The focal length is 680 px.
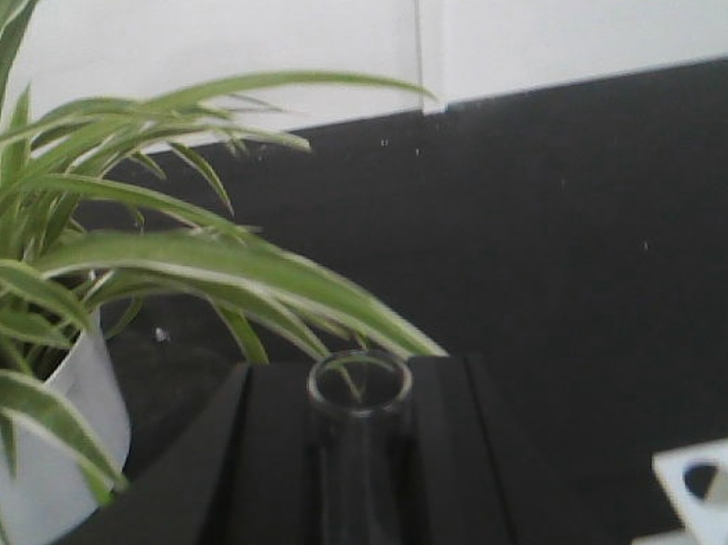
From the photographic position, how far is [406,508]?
0.303ft

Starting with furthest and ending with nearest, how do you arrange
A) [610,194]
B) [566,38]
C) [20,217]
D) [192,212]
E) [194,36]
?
[566,38] > [194,36] > [610,194] > [20,217] > [192,212]

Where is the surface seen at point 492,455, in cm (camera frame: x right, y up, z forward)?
(1.7, -2.4, 9.1)

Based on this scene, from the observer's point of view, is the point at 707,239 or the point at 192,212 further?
the point at 707,239

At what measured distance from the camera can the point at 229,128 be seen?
32.2 cm

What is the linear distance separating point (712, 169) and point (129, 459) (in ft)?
1.752

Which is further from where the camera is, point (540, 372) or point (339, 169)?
point (339, 169)

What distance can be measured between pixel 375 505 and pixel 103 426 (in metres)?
0.353

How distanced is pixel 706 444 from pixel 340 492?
1.274 ft

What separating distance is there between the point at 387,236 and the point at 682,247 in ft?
0.771

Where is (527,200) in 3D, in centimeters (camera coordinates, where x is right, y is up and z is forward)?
(14.5, 6.4, 60.7)

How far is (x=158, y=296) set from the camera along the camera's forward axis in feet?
1.837

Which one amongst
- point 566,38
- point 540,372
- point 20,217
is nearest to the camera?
point 20,217

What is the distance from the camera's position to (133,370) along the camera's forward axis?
50.5cm

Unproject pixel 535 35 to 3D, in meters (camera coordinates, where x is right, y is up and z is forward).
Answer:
(0.180, 0.248, 0.710)

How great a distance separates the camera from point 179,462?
3.36 inches

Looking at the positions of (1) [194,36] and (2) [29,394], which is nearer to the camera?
(2) [29,394]

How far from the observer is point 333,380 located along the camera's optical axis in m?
0.110

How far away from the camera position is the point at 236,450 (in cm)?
9.5

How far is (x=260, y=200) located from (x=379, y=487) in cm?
56.4

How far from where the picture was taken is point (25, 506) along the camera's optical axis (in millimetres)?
373

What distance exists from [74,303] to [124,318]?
0.976 ft

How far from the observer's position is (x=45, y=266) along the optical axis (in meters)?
0.274
